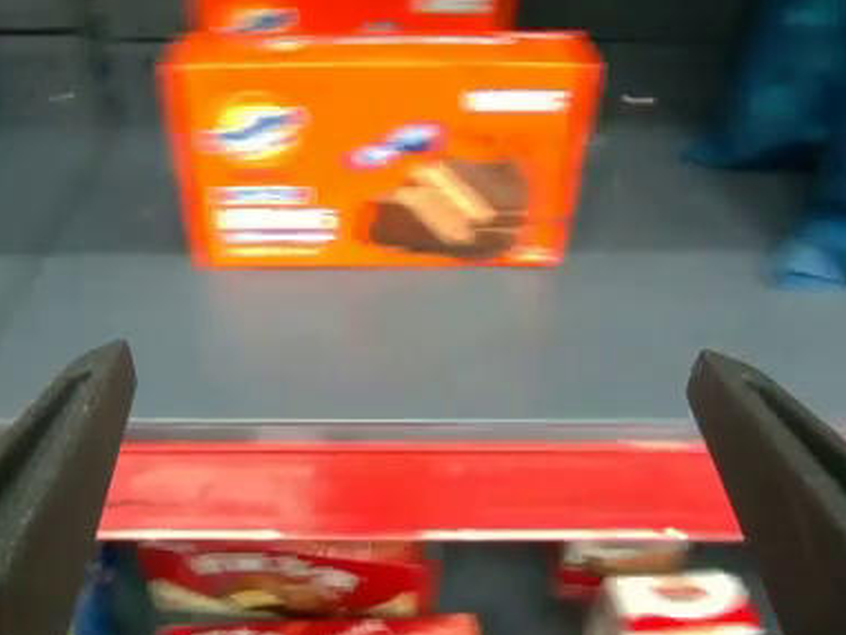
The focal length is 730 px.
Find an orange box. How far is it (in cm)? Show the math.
Pixel: (374, 147)
Edges: (174, 150), (582, 150)
Size in the image = 582 − 174 = 408 px
Actual size ≈ 18.1 cm
Depth = focal length × actual size ÷ size in the image = 730 × 18.1 ÷ 408 = 32.4 cm
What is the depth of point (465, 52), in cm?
30.4
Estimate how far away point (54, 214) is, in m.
0.400
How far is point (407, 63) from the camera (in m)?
0.296
